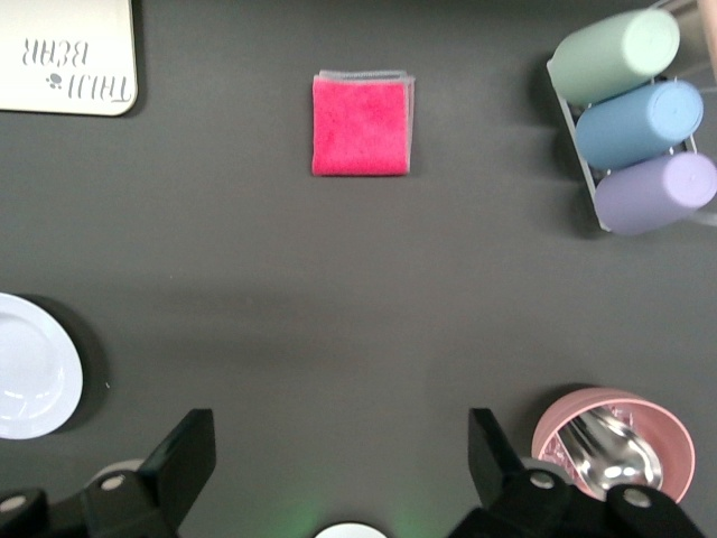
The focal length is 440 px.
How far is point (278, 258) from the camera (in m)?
0.59
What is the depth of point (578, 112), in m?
0.52
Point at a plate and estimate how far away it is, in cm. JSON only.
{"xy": [40, 369], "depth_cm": 63.2}
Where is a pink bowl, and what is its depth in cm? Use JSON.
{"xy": [661, 428], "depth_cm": 55.4}
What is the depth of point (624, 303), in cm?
58.7
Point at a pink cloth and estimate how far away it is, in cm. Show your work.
Pixel: (362, 109)
Edges: (363, 73), (363, 175)
Span in the image = 175 - 73 = 102 px
Real span ≈ 12.1 cm
Depth = focal length · real span / span in the image = 440 · 12.1 / 102 = 52.2 cm
